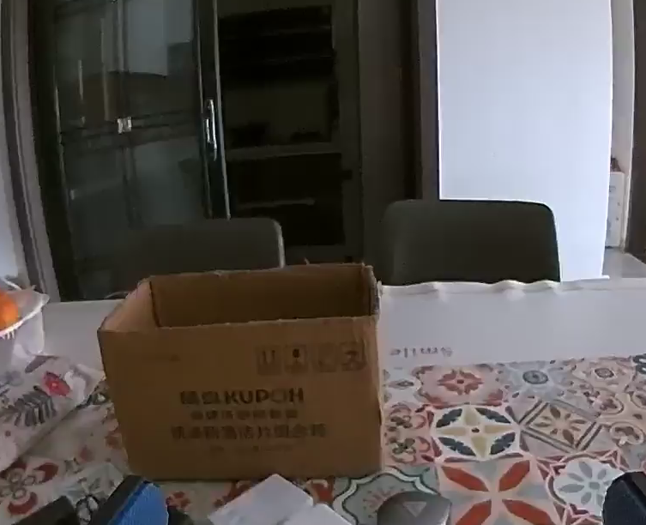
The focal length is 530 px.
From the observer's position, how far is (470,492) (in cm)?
39.7

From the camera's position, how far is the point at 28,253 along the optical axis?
186.0cm

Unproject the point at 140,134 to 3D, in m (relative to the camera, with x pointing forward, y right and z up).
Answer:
(1.816, -0.669, 0.476)

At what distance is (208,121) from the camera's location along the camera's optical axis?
5.762 feet

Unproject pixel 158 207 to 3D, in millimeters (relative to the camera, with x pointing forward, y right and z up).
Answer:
(1893, -611, 213)

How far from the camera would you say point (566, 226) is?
1666mm

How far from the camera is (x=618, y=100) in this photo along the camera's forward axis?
3.362 meters

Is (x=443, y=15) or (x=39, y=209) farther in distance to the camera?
(x=39, y=209)

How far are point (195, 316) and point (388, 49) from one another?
150.0cm

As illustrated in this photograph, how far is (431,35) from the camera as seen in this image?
1530mm

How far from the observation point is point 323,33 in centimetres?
186.3

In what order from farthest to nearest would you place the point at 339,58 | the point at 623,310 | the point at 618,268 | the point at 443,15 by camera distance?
the point at 618,268
the point at 339,58
the point at 443,15
the point at 623,310

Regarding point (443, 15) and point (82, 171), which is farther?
point (82, 171)

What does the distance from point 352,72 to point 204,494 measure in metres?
1.672

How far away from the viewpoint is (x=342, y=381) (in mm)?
403

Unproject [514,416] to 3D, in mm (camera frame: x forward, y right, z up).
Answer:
(498, 194, -156)

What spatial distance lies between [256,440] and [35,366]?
1.032 feet

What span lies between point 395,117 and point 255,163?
0.578 m

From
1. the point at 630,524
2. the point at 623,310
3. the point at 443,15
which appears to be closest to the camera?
the point at 630,524

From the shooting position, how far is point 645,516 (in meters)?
0.076

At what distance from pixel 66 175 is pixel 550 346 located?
185.6 centimetres

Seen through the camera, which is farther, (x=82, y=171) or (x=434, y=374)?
(x=82, y=171)

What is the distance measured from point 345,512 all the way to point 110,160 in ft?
5.833
